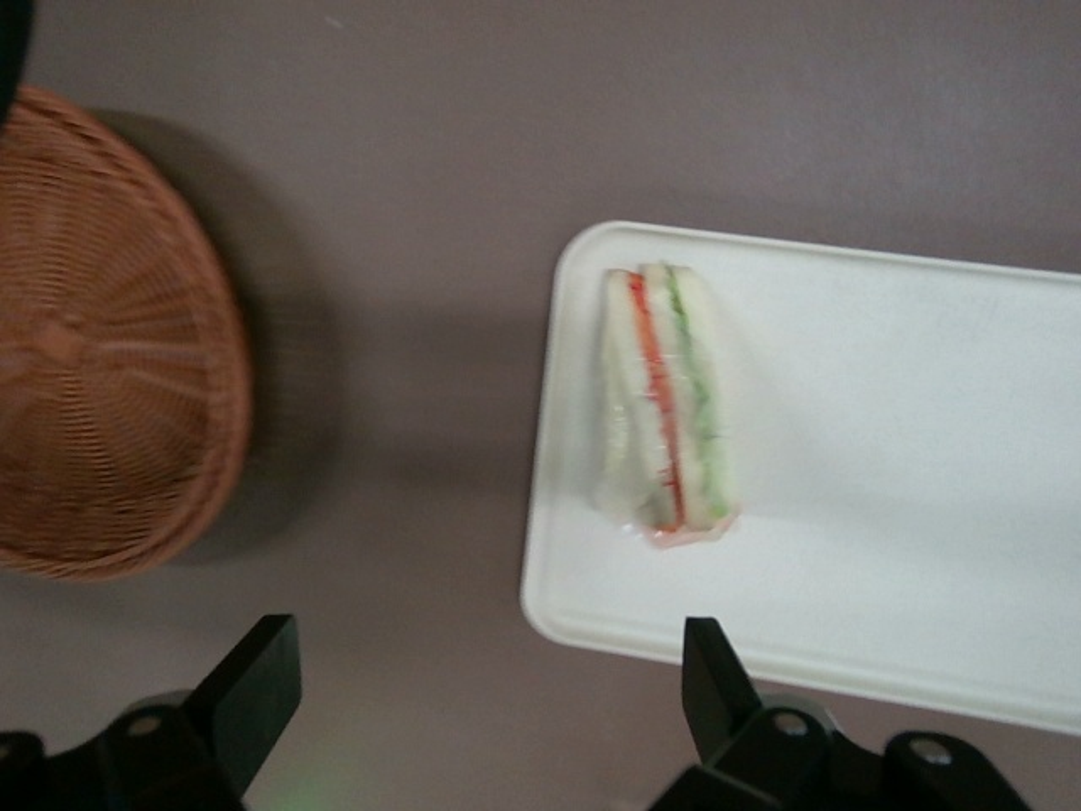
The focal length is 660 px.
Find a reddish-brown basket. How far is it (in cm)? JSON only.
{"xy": [102, 355], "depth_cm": 40.7}
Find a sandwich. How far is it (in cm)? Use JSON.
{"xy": [664, 406], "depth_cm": 37.6}
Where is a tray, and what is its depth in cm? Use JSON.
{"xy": [879, 438], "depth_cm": 37.0}
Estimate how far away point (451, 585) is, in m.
0.439
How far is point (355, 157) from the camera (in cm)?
36.7
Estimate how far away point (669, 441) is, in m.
0.380
